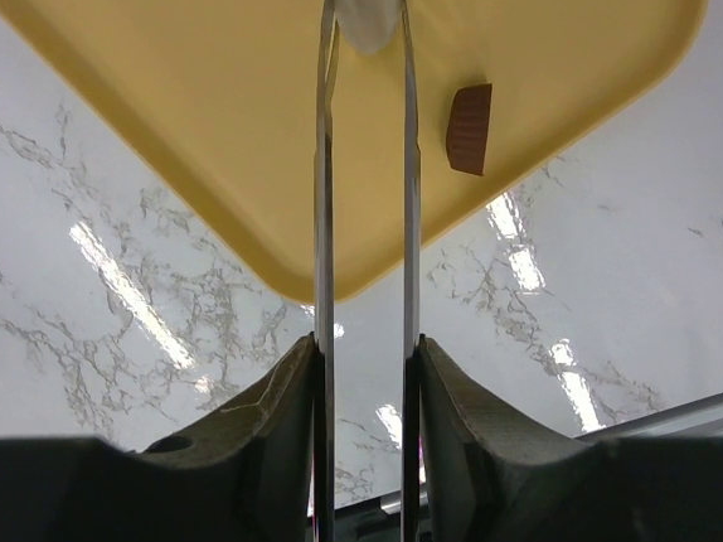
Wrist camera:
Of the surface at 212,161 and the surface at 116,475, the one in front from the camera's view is the surface at 116,475.
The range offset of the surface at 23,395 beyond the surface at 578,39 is 0.11 m.
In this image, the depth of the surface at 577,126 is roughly 0.21 m.
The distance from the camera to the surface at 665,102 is 0.21 m.
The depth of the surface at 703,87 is 0.20 m.
